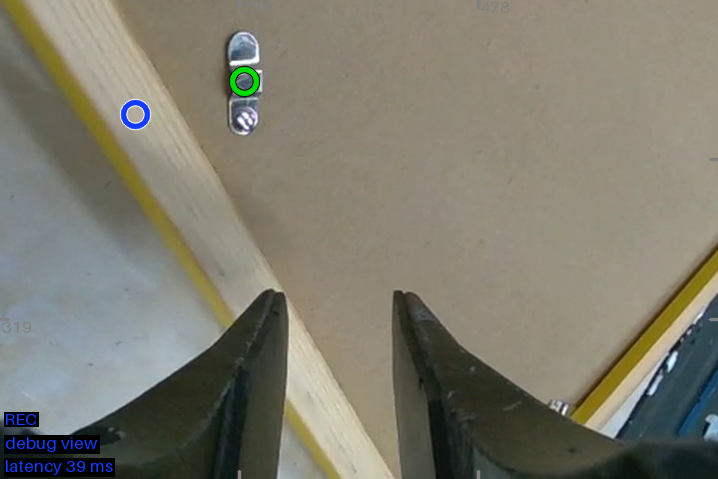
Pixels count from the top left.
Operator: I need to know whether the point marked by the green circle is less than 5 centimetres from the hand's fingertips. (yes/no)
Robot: No
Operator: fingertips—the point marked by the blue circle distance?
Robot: 6.3 centimetres
